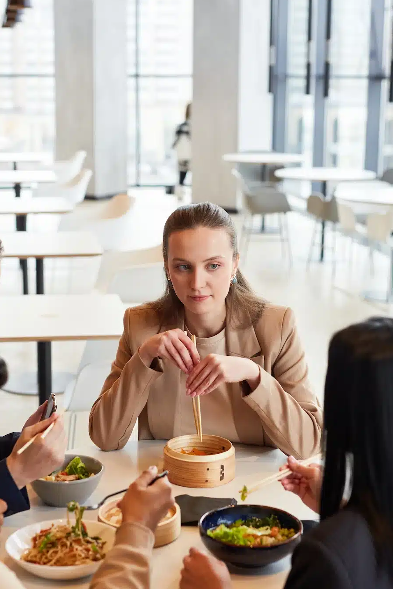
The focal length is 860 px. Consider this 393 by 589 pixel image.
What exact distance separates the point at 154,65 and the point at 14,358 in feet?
29.7

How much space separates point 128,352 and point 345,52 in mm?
8554

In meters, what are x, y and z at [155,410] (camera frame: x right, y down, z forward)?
(-0.11, 0.30, 2.23)

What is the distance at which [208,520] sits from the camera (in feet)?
5.14

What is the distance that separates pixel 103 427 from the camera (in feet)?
6.95

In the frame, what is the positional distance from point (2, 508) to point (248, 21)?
35.0ft

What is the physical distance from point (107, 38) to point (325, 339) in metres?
8.02

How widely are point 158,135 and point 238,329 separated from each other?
484 inches

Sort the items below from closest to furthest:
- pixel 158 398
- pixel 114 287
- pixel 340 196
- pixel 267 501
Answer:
pixel 267 501, pixel 158 398, pixel 114 287, pixel 340 196

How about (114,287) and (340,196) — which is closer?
(114,287)

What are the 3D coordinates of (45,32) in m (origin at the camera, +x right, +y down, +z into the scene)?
(-2.42, -4.20, 13.87)

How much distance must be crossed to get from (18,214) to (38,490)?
457cm

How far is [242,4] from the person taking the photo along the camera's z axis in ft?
37.2

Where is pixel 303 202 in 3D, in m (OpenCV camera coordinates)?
(1.50, -1.29, 12.21)

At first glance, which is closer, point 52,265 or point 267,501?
point 267,501

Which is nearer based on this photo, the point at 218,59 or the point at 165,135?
the point at 218,59

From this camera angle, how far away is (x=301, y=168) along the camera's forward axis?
30.0 ft

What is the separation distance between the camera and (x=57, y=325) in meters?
3.33

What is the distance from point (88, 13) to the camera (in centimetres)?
1241

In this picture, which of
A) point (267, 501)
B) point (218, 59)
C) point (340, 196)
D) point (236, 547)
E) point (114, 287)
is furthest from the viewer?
point (218, 59)

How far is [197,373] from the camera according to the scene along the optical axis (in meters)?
2.00

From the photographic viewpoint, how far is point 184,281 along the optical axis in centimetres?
222

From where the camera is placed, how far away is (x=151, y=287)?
14.9ft
